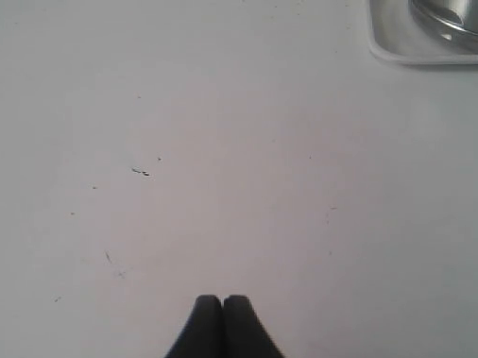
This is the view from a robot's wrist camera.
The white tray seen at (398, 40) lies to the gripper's right.
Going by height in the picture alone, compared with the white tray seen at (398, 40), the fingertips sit lower.
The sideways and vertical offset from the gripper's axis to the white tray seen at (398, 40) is 14.9 centimetres right and 6.4 centimetres up.
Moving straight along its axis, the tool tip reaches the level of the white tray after 30.9 centimetres.
